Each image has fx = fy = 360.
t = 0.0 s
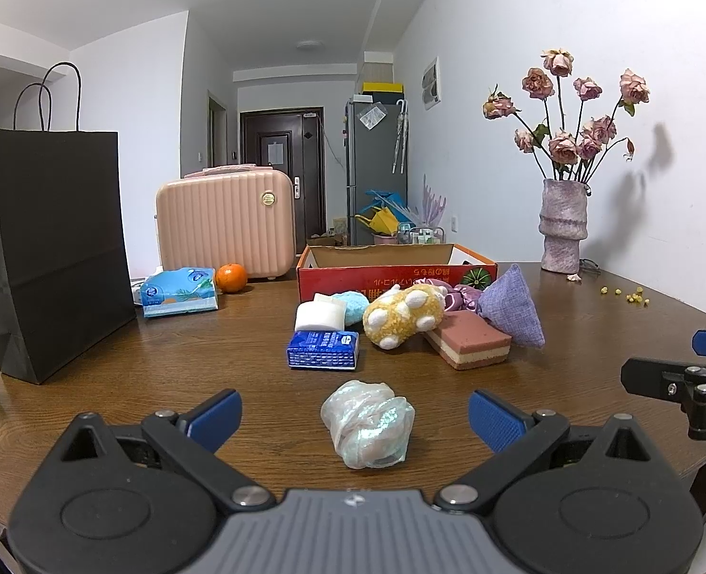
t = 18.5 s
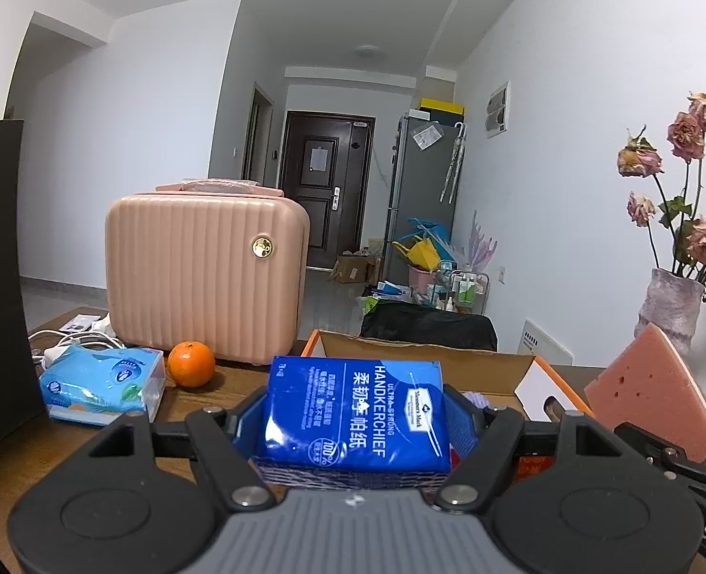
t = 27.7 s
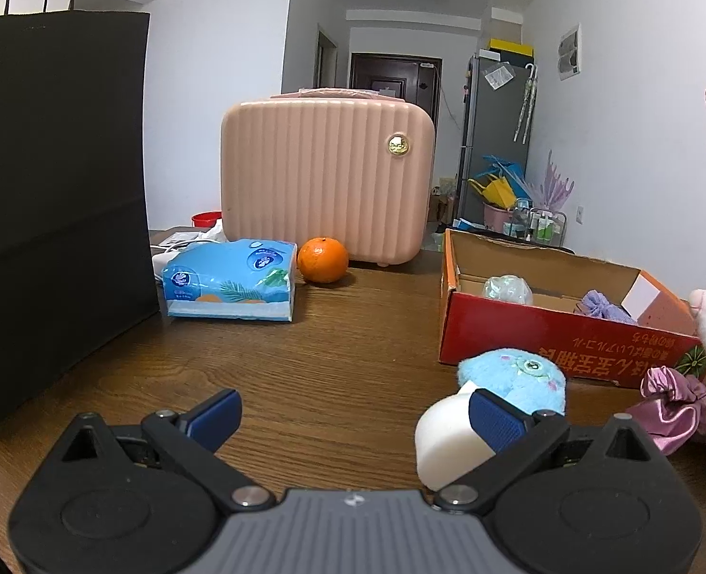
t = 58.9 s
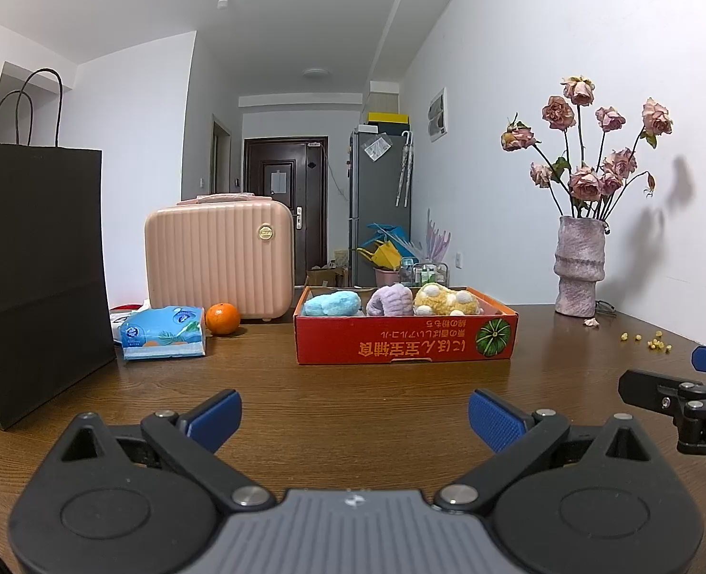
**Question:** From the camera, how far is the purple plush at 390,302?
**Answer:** Estimated at 55.1cm.

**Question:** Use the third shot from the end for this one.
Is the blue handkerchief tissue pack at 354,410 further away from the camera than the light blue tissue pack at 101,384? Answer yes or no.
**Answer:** No

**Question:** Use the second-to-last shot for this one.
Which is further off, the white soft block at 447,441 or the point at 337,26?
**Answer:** The point at 337,26 is the more distant one.

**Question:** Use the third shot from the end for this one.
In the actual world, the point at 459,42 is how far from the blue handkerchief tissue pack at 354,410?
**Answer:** roughly 342.5cm

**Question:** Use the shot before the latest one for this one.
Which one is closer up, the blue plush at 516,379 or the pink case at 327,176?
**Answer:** That would be the blue plush.

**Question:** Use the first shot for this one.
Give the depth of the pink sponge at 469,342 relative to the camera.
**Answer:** Approximately 37.2cm.

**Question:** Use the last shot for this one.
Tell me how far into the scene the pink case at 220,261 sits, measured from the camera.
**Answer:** It's roughly 65.6cm from the lens.

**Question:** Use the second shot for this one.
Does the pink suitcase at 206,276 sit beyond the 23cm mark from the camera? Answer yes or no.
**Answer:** Yes

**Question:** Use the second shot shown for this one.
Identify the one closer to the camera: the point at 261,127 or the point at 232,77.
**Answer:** the point at 232,77

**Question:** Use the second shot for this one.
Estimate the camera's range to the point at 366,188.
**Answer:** 465.3cm or so.

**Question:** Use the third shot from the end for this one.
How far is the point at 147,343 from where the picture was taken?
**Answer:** Its depth is about 47.3cm.

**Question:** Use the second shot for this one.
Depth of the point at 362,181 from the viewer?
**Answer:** I'd estimate 463.1cm.

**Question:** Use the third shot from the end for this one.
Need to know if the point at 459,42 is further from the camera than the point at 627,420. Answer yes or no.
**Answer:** Yes

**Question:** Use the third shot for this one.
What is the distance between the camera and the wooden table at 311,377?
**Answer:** Roughly 28.3cm.

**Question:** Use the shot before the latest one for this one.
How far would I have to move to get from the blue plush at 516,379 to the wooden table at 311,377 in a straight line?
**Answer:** Around 16.0cm.

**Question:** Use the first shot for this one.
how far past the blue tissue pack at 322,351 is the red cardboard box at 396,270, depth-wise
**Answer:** 17.8cm.

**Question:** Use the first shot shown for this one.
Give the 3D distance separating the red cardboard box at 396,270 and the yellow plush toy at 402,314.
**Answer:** I'd say 15.9cm.

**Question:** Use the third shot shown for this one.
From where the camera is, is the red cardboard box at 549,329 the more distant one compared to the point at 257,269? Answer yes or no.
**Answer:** No

